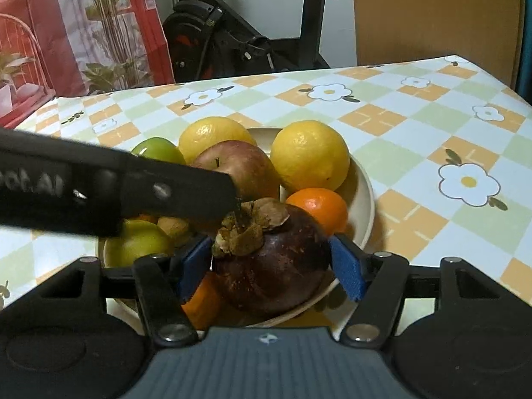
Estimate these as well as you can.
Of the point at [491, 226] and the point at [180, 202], the point at [180, 202] is higher.
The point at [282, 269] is 7 cm above the tabletop.
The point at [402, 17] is 6 cm above the tabletop.
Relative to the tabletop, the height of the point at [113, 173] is 13 cm.
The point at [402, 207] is 0 cm above the tabletop.
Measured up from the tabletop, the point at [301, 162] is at 5 cm.
